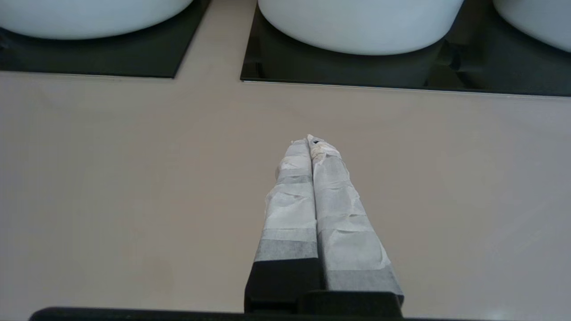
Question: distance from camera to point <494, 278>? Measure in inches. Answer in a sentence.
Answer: Looking through the camera, point <494, 278> is about 8.3 in away.

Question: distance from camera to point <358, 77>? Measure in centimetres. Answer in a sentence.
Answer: From the lens, point <358, 77> is about 34.3 cm away.

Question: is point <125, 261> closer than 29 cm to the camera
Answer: Yes.

